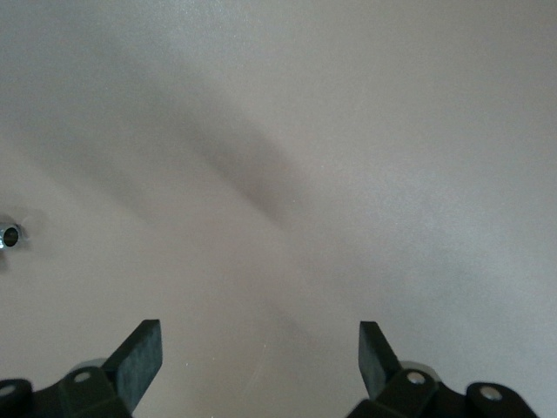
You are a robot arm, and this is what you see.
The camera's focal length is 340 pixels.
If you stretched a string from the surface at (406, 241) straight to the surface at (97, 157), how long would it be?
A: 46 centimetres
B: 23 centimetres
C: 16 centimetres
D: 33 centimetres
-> B: 23 centimetres
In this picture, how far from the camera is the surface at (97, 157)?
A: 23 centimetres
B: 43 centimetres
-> A: 23 centimetres
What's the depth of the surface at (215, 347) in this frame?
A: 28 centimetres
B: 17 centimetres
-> A: 28 centimetres
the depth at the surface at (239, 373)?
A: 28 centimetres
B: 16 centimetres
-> A: 28 centimetres
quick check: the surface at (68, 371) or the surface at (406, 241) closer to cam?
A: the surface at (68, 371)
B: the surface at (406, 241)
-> B: the surface at (406, 241)
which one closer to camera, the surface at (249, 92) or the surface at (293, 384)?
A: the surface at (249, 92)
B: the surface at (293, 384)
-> A: the surface at (249, 92)
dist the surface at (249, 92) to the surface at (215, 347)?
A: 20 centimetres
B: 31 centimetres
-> A: 20 centimetres
